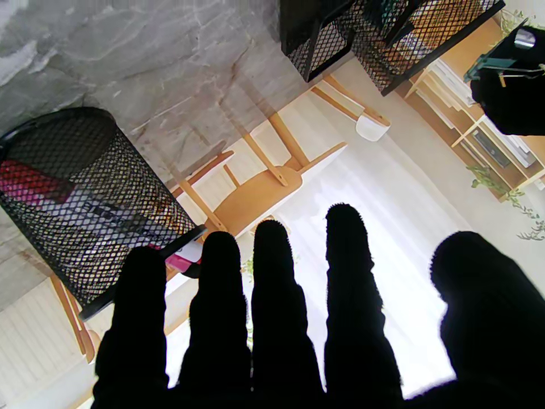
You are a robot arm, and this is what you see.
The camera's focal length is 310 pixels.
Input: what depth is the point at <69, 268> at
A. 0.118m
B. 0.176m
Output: B
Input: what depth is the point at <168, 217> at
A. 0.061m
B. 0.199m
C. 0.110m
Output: B
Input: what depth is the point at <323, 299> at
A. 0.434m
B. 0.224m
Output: A
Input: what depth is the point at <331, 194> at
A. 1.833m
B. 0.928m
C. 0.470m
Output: C
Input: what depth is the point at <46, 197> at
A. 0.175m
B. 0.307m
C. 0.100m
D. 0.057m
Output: A
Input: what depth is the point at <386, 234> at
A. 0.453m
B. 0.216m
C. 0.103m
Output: A
